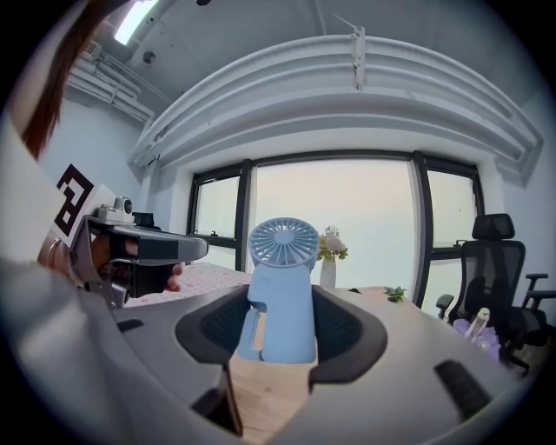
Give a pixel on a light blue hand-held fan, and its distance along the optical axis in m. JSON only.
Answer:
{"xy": [283, 299], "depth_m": 0.094}

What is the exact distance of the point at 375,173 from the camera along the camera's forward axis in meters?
0.995

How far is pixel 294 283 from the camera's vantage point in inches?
3.99

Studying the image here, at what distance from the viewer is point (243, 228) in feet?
4.279

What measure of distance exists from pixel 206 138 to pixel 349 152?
155.0 cm

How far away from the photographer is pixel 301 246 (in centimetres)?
12.4

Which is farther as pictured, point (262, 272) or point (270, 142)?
point (270, 142)

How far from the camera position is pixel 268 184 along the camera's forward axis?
1351mm

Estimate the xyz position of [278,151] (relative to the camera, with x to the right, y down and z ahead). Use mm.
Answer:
(-25, -695, 1193)

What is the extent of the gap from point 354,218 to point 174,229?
2063mm

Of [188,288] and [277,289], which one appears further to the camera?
[188,288]

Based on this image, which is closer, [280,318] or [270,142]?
[280,318]

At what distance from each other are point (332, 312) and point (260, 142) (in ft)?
4.135

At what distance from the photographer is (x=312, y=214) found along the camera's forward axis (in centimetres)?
117.1

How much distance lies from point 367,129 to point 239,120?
1.103 metres

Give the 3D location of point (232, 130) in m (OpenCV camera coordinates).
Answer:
(-0.494, -0.935, 1.132)

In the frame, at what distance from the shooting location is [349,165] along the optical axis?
3.548 ft

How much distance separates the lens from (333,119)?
81.1cm
